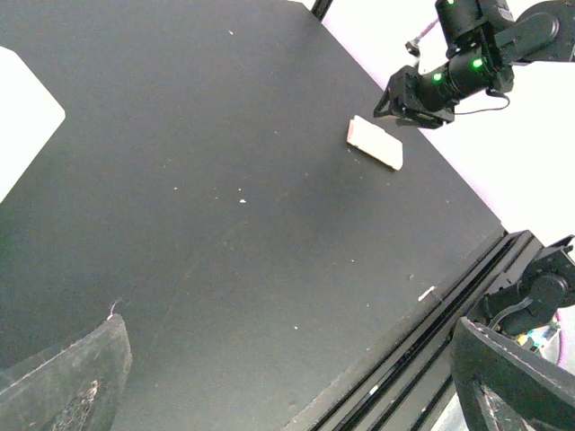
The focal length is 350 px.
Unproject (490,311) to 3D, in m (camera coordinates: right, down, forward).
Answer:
(0.288, 0.132, 0.496)

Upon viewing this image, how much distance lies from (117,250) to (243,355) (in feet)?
0.50

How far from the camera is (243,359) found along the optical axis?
32.5cm

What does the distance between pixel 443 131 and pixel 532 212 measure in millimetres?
249

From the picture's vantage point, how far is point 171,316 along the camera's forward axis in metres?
0.32

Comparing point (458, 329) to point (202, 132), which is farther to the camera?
point (202, 132)

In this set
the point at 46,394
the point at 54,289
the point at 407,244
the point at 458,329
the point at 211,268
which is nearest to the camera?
the point at 46,394

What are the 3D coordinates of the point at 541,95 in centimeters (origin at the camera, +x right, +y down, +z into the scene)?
(46.9, -22.7, 64.5)

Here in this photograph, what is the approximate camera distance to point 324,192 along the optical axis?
505mm

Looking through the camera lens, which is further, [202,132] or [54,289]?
[202,132]

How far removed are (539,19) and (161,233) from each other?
45.0cm

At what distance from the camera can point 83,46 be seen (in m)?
0.45

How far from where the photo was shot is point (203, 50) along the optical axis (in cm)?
56.7

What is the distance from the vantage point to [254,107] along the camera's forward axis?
541 mm

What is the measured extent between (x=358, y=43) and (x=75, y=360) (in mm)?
951

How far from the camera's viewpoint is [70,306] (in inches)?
11.29

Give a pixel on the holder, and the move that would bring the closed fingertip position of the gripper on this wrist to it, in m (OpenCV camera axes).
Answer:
(375, 143), offset (0.151, -0.164, 0.520)

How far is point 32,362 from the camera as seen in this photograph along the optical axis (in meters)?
0.07
